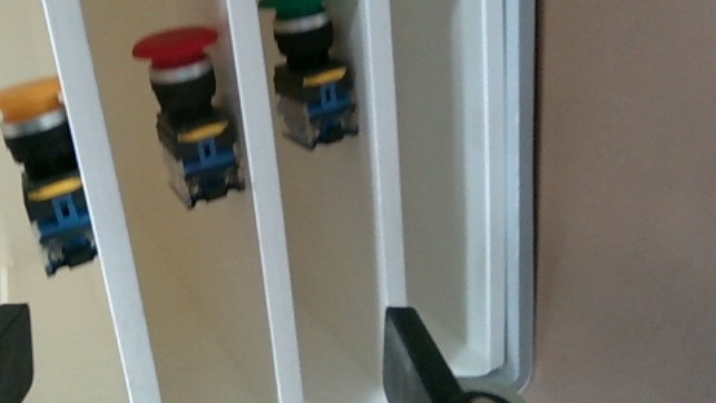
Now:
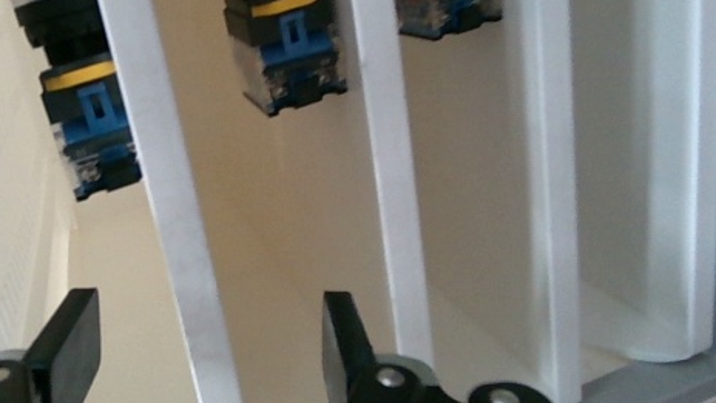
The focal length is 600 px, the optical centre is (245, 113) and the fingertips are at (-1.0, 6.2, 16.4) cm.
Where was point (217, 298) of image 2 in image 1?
[148, 346]
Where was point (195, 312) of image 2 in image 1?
[133, 355]
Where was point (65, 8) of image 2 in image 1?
[43, 140]
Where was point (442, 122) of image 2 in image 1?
[319, 198]
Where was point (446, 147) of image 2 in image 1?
[322, 217]
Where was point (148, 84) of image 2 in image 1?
[108, 207]
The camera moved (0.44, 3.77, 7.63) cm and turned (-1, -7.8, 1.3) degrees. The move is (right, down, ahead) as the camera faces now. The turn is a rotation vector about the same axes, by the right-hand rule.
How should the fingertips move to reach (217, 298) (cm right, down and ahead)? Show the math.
Same point in image 1: (148, 346)
Lens distortion: small
Corrected for the turn = (148, 346) rotated by (1, 7.8, -1.3) degrees = (236, 333)
Parallax in y = 333 - 298 = 35 px
Pixels from centre = 333 - 113 = 220 px
Depth = (focal length * move down - pixels from centre * move ahead) / parallax = (600 * 3.77 - 220 * 7.63) / 35 = (2262 - 1678.6) / 35 = 583.4 / 35 = 16.7 cm
Right of the camera = (x - centre x) * depth / focal length = (217 - 245) * 16.7 / 600 = -0.8 cm
Down from the camera = (y - centre y) * depth / focal length = (298 - 113) * 16.7 / 600 = 5.1 cm
From the fingertips = (right, down, depth) - fingertips = (-0.8, 5.1, 16.7) - (-1.0, 6.2, 16.4) = (0.2, -1.1, 0.3) cm
Is that point where the fingertips would close? maybe
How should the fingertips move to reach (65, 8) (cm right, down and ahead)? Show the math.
Same point in image 1: (43, 140)
Lens distortion: small
Corrected for the turn = (43, 140) rotated by (1, 7.8, -1.3) degrees = (131, 132)
Parallax in y = 132 - 8 = 124 px
Pixels from centre = 132 - 113 = 19 px
Depth = (focal length * move down - pixels from centre * move ahead) / parallax = (600 * 3.77 - 19 * 7.63) / 124 = (2262 - 144.97) / 124 = 2117.03 / 124 = 17.1 cm
Right of the camera = (x - centre x) * depth / focal length = (65 - 245) * 17.1 / 600 = -5.1 cm
Down from the camera = (y - centre y) * depth / focal length = (8 - 113) * 17.1 / 600 = -3.0 cm
From the fingertips = (right, down, depth) - fingertips = (-5.1, -3.0, 17.1) - (-1.0, 6.2, 16.4) = (-4.1, -9.2, 0.7) cm
Is that point where the fingertips would close? no
